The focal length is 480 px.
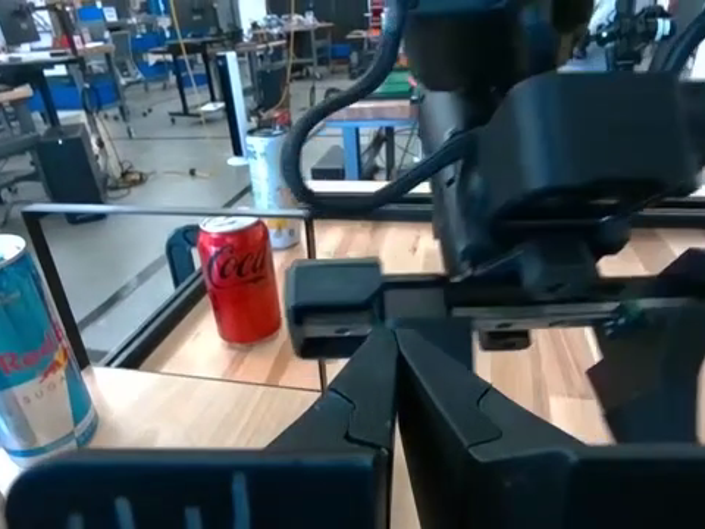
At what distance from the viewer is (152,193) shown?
11.763 feet

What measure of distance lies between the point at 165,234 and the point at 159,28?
9.847 feet

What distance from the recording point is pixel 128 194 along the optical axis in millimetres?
3597

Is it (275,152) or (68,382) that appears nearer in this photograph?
(68,382)

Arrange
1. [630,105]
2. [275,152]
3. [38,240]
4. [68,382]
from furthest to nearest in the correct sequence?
[275,152], [38,240], [68,382], [630,105]

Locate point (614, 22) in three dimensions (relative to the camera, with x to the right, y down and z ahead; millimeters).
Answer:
(894, -824, 1614)

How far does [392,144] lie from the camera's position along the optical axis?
2.867 meters

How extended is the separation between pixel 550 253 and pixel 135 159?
4.931 metres

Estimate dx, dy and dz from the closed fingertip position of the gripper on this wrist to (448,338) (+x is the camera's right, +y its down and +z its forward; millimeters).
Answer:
(20, 3, 41)

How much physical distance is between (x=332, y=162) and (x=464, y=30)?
7.438 feet

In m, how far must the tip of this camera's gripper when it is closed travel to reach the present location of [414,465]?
0.029

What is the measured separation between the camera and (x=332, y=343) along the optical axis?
0.558ft

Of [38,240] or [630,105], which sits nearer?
[630,105]

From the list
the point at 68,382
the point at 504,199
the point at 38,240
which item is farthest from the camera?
the point at 38,240

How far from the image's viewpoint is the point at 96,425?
0.313 meters

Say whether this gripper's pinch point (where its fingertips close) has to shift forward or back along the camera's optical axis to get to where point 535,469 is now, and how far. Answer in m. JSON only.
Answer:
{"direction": "back", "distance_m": 0.067}

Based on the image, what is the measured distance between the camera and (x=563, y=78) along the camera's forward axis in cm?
12.9

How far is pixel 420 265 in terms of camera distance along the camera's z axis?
1.942ft

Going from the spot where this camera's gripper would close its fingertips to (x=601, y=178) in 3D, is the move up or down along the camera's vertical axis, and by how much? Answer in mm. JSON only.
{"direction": "up", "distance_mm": 43}

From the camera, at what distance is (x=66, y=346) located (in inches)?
11.38

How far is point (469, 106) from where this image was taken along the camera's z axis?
0.189 metres

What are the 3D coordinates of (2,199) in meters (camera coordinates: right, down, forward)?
(-2.614, -0.487, 3.523)

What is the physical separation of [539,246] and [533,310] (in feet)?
0.077

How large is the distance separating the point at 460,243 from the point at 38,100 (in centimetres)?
464.3

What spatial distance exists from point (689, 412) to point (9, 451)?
0.350 meters

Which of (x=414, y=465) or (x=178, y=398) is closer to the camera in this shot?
(x=414, y=465)

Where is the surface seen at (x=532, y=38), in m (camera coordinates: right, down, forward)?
(0.064, -0.080, 0.169)
